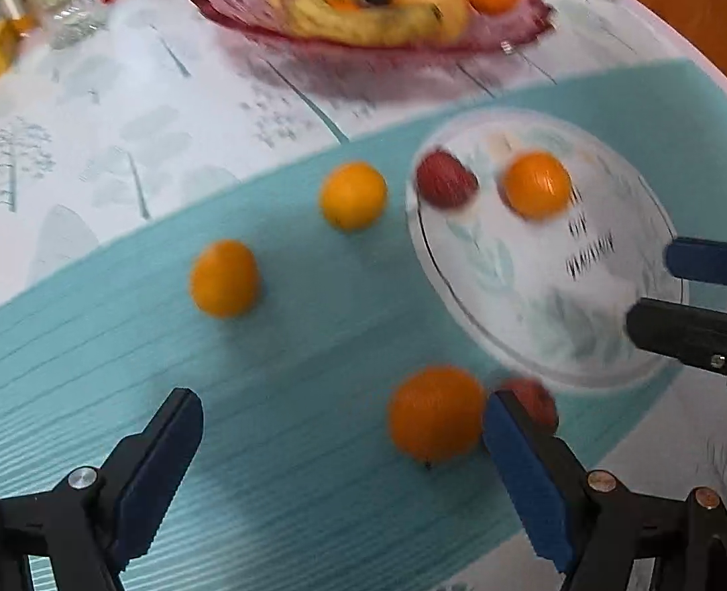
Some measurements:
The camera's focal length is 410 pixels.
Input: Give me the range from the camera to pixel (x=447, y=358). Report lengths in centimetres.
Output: Maybe 18.8 centimetres.
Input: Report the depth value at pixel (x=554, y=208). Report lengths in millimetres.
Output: 204 millimetres, roughly.
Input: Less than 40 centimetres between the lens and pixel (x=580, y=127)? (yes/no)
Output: Yes.
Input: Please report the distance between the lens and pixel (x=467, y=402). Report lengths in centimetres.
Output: Its depth is about 14.8 centimetres.
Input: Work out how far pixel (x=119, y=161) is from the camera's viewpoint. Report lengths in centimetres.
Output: Roughly 22.7 centimetres.
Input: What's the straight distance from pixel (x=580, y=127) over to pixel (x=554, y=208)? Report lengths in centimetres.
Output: Straight line: 12.6 centimetres.
